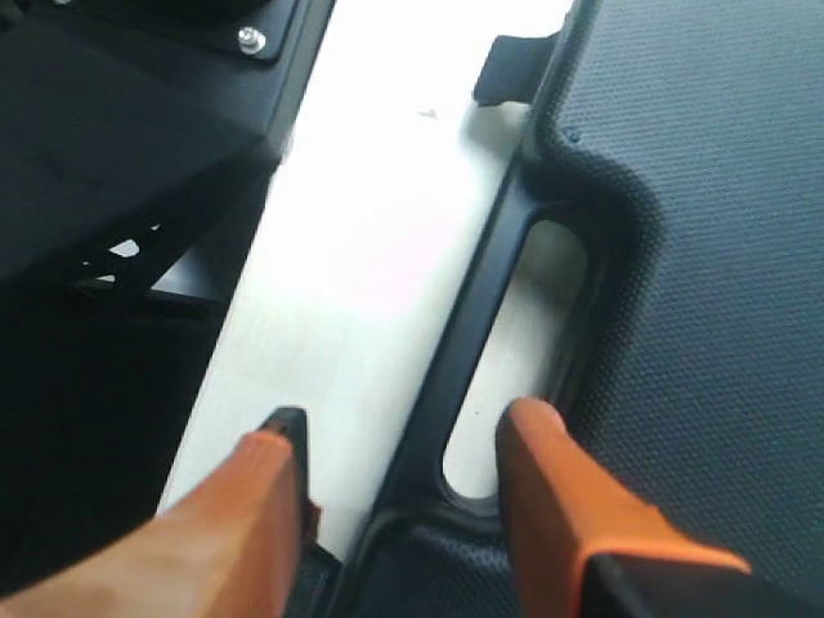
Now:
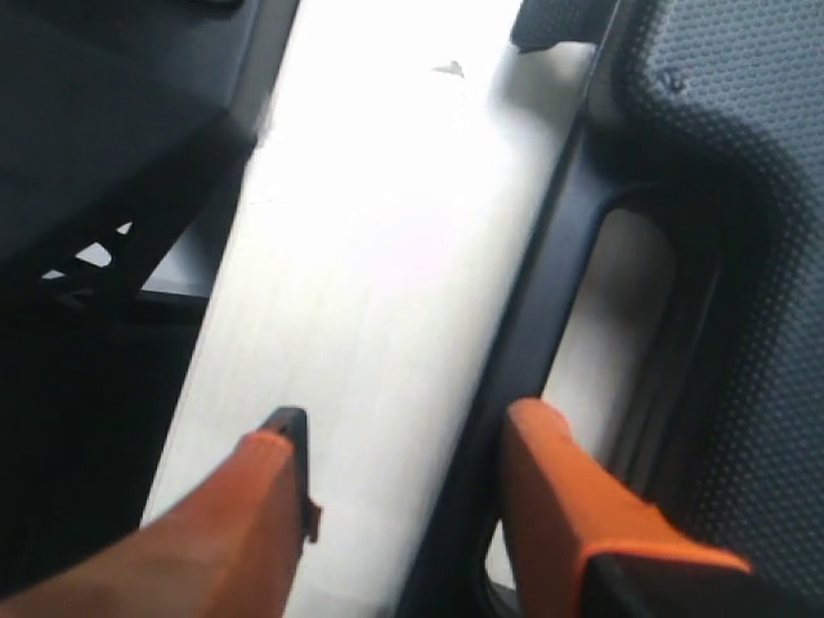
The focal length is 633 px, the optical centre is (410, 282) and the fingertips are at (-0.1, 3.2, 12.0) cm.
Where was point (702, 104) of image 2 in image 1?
[590, 151]
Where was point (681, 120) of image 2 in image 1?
[577, 161]
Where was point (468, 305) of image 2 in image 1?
[434, 287]
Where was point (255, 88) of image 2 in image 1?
[283, 120]
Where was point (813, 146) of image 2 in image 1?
[661, 180]
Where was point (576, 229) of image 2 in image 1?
[511, 234]
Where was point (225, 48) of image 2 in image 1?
[264, 91]
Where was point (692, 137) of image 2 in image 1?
[584, 172]
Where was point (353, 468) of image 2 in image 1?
[347, 405]
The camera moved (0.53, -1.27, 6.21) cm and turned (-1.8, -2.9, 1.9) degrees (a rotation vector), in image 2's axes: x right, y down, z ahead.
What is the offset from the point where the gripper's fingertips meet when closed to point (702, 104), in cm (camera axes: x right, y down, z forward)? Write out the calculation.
Same point in image 1: (590, 151)
Lens distortion: small
Without the rotation = (590, 151) rotated by (1.8, 2.9, -1.9) degrees = (622, 121)
Parallax in x = 622 − 702 = -80 px
Pixels from centre = 622 − 410 = 212 px
Depth = (focal length × move right − pixels from centre × move ahead) / parallax = (633 × 0.53 − 212 × 6.21) / (-80) = (335.49 − 1316.52) / (-80) = -981.03 / (-80) = 12.3 cm
Right of the camera = (x − centre x) × depth / focal length = (702 − 410) × 12.3 / 633 = 5.7 cm
Down from the camera = (y − centre y) × depth / focal length = (104 − 282) × 12.3 / 633 = -3.5 cm
From the fingertips = (right, down, depth) − fingertips = (5.7, -3.5, 12.3) − (-0.1, 3.2, 12.0) = (5.8, -6.7, 0.3) cm
Between the fingers? no
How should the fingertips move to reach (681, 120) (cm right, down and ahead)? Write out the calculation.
Same point in image 1: (577, 161)
Lens distortion: small
Without the rotation = (577, 161) rotated by (1.8, 2.9, -1.9) degrees = (608, 132)
Parallax in x = 608 − 681 = -73 px
Pixels from centre = 608 − 410 = 198 px
Depth = (focal length × move right − pixels from centre × move ahead) / parallax = (633 × 0.53 − 198 × 6.21) / (-73) = (335.49 − 1229.58) / (-73) = -894.09 / (-73) = 12.2 cm
Right of the camera = (x − centre x) × depth / focal length = (681 − 410) × 12.2 / 633 = 5.2 cm
Down from the camera = (y − centre y) × depth / focal length = (120 − 282) × 12.2 / 633 = -3.1 cm
From the fingertips = (right, down, depth) − fingertips = (5.2, -3.1, 12.2) − (-0.1, 3.2, 12.0) = (5.3, -6.3, 0.2) cm
Between the fingers? no
